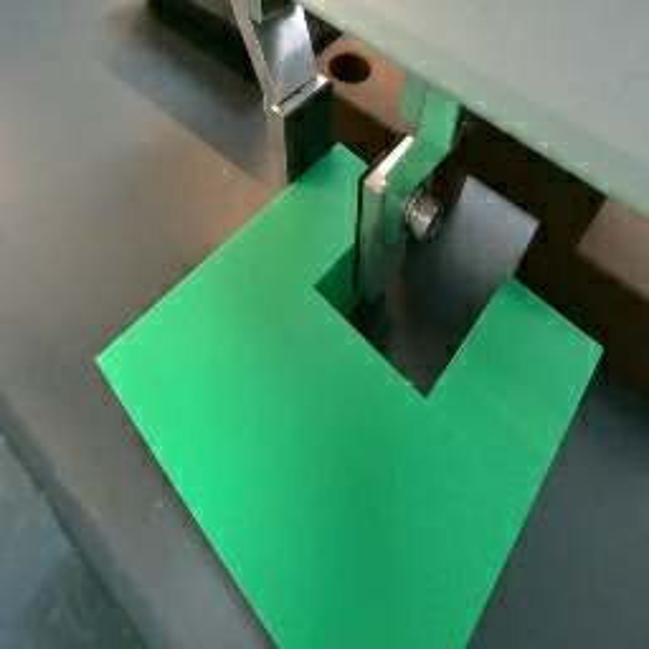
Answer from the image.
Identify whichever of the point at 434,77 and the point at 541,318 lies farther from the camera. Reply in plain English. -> The point at 541,318 is deeper.
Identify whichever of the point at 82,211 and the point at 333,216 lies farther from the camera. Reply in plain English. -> The point at 82,211 is deeper.
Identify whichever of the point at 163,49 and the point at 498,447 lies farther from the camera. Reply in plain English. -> The point at 163,49 is deeper.
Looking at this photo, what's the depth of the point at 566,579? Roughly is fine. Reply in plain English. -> 5 inches, roughly.
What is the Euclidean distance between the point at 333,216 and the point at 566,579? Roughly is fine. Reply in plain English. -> About 4 inches apart.
